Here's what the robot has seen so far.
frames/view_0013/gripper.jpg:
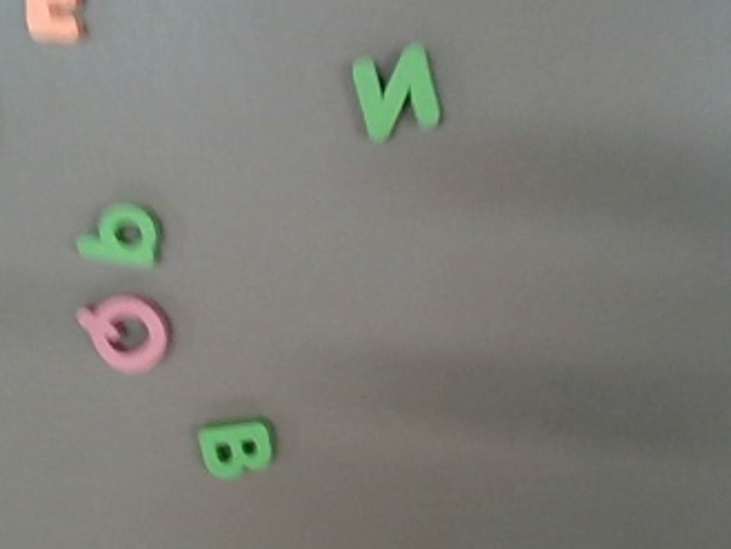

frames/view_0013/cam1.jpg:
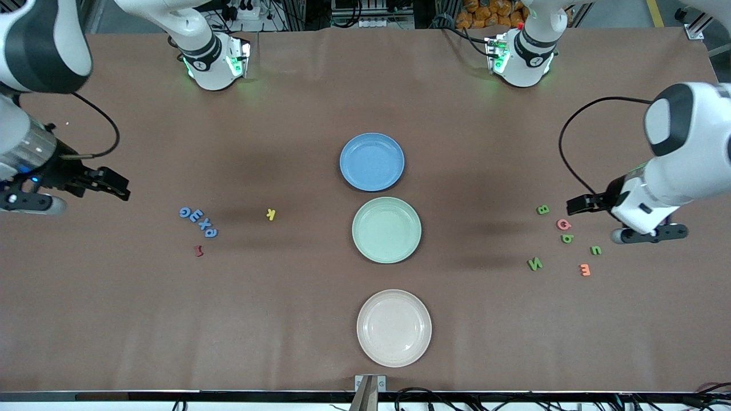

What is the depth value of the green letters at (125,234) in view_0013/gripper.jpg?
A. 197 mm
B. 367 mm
B.
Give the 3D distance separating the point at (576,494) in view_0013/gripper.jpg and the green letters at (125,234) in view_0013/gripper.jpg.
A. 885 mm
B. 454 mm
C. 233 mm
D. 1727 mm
C.
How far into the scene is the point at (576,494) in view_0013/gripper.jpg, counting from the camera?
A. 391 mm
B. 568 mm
A.
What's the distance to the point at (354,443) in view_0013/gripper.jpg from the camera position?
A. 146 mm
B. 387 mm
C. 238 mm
B.
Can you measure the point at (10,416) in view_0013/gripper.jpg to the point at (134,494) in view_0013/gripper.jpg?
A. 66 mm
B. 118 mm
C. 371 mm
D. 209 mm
A.
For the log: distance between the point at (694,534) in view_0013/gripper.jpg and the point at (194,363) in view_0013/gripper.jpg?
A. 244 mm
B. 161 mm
A.
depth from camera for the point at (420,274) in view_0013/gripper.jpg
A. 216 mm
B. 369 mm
B.
